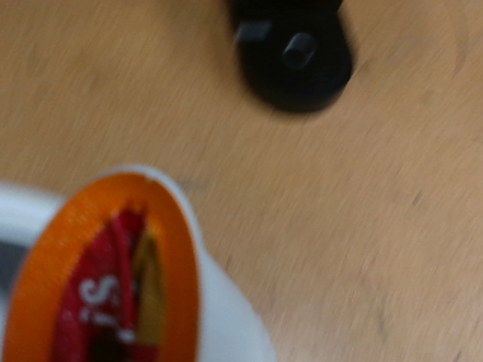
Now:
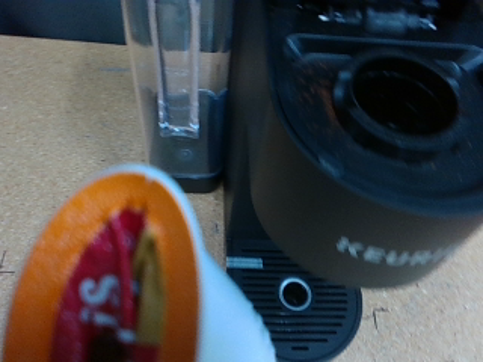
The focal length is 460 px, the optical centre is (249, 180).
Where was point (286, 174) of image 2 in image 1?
out of view
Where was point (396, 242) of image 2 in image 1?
out of view
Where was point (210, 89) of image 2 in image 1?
out of view
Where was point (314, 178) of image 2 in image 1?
out of view
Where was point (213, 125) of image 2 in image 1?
out of view
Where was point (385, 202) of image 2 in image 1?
out of view
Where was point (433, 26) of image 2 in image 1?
out of view
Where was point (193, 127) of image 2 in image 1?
out of view
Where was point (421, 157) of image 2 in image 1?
out of view
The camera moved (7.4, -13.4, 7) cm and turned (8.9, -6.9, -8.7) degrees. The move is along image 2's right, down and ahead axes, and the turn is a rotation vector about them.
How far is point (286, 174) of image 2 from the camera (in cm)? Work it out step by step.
In image 1: out of view, so can't triangulate
Depth ~ 19.7 cm
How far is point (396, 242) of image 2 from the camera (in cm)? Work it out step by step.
In image 1: out of view, so can't triangulate
Depth ~ 18.9 cm
